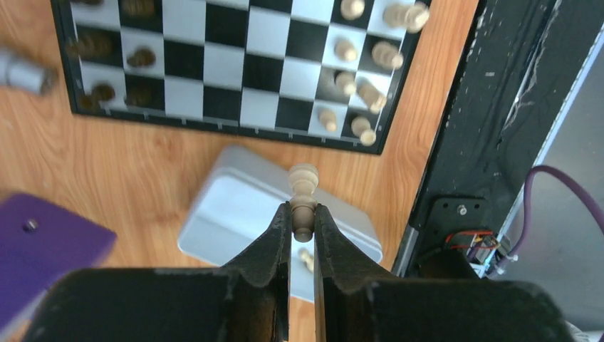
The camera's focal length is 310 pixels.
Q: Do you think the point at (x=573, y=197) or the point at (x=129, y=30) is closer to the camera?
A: The point at (x=129, y=30) is nearer the lens.
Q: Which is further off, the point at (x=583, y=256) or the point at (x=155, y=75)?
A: It's the point at (x=583, y=256).
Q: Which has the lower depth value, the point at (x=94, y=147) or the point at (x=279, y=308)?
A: Closer: the point at (x=279, y=308)
